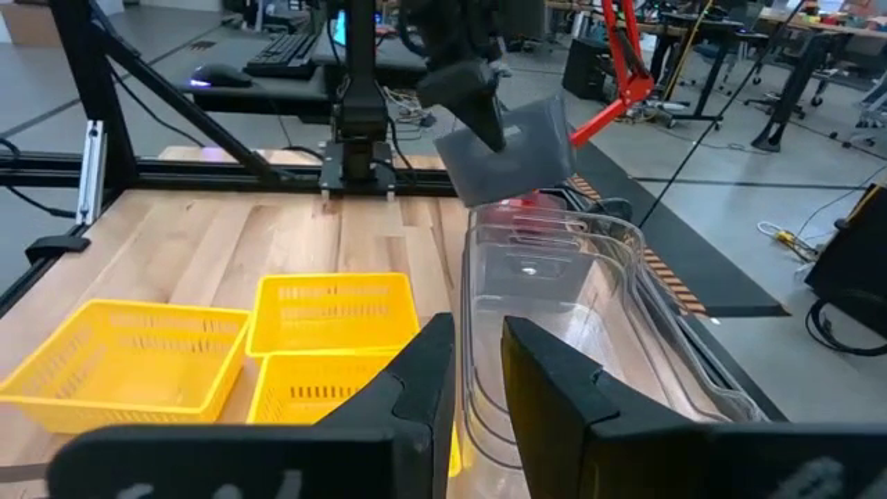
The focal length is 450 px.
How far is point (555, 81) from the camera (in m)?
4.939
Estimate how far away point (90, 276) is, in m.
0.512
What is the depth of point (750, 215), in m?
2.789
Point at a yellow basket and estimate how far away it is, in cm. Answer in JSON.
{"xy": [330, 312], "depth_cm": 49.2}
